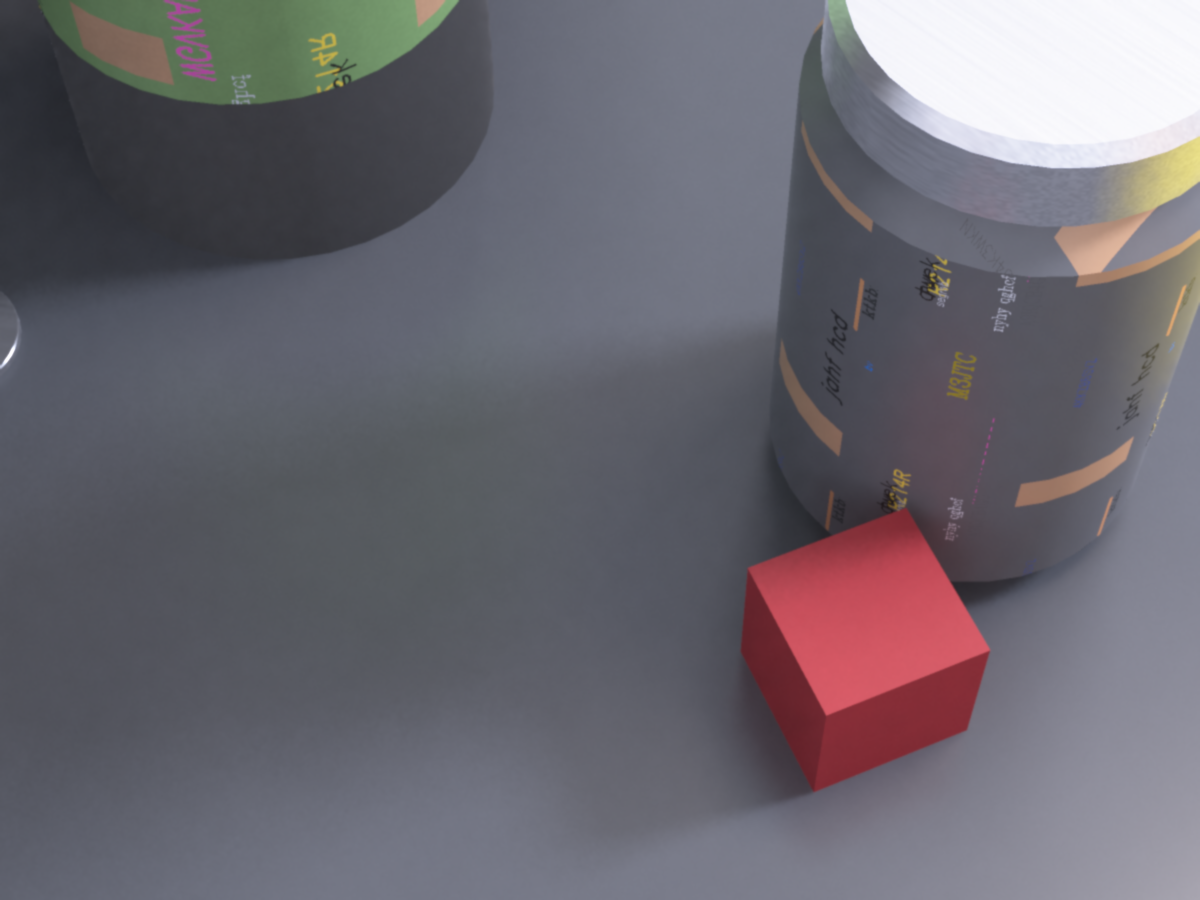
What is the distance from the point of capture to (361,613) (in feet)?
1.125

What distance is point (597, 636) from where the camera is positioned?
34.0cm

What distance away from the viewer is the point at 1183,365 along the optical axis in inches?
14.43

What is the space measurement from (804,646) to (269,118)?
12.3cm

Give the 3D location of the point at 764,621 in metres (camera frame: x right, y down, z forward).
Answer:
(0.024, 0.025, 0.318)

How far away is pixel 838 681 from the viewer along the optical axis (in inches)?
12.06

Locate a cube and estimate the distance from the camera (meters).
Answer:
(861, 648), 0.309 meters

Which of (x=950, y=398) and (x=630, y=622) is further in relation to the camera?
(x=630, y=622)

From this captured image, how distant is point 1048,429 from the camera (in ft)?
0.994

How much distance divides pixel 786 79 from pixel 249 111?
0.106 meters

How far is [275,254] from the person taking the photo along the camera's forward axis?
380mm

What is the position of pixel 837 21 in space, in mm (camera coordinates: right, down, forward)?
(30, -53, 272)

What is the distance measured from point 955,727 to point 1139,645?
34 millimetres

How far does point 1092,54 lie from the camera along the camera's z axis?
26.7cm

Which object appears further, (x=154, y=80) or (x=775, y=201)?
(x=775, y=201)

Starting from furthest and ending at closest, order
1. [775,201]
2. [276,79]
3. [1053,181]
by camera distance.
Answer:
[775,201] → [276,79] → [1053,181]

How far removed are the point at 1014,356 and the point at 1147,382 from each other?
0.028m

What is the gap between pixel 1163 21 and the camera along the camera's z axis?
26.9 centimetres
